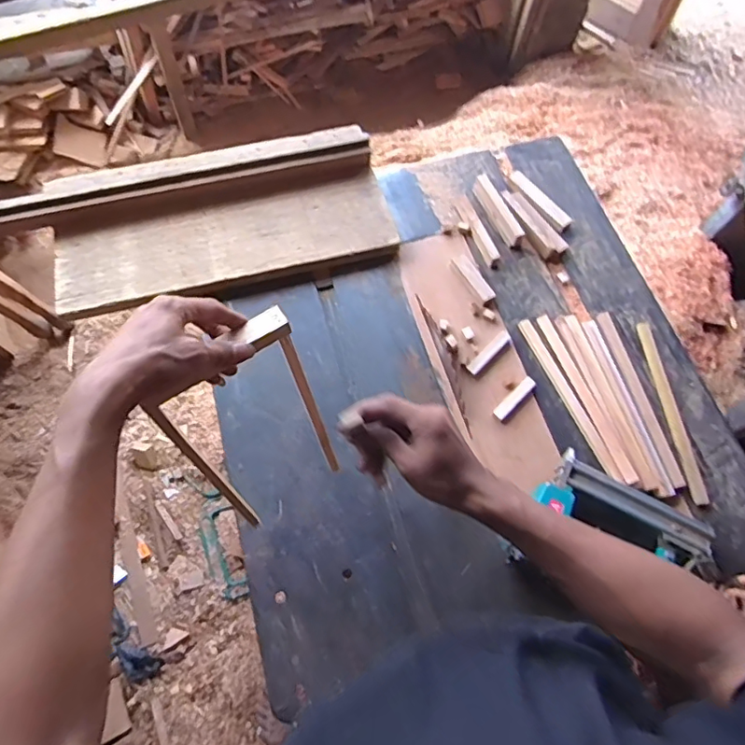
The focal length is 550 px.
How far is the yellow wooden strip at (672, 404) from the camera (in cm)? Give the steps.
Edge pixels: (641, 322), (703, 507)
Physical size ≈ 28.2 cm
Apparent size = √((703 − 641)² + (507 − 322)²) = 195 px
Depth = focal length × physical size ÷ apparent size = 550 × 28.2 ÷ 195 = 79.5 cm
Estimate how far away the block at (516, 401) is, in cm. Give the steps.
Edge pixels: (533, 379), (496, 418)
Physical size ≈ 7.7 cm
Apparent size = √((533 − 496)² + (418 − 379)²) = 54 px
Depth = focal length × physical size ÷ apparent size = 550 × 7.7 ÷ 54 = 78.4 cm
